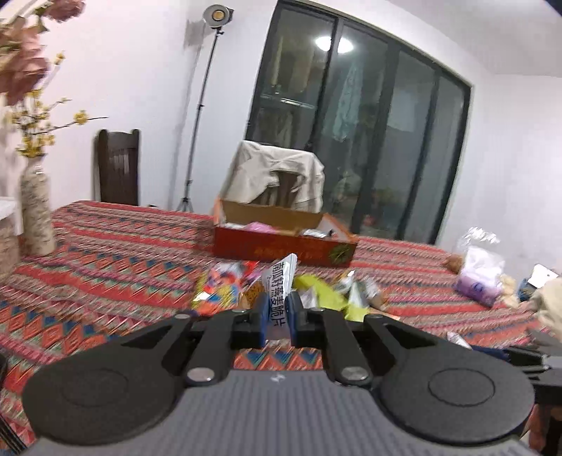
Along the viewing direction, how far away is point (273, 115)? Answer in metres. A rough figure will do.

2.03 m

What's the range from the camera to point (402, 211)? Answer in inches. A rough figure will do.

100 in

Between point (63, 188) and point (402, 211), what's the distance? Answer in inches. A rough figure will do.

108 in

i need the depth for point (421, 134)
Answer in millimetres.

2260 mm

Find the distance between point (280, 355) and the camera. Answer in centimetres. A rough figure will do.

32 cm

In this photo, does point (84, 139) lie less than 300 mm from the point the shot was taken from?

No

